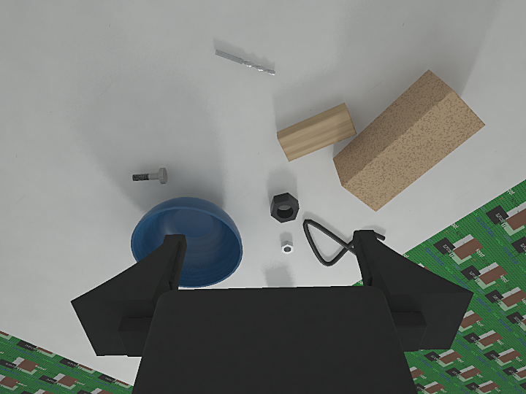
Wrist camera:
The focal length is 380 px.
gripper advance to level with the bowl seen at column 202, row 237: 26 cm
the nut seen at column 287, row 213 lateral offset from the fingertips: right: 3 cm
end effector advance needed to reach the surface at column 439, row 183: 27 cm
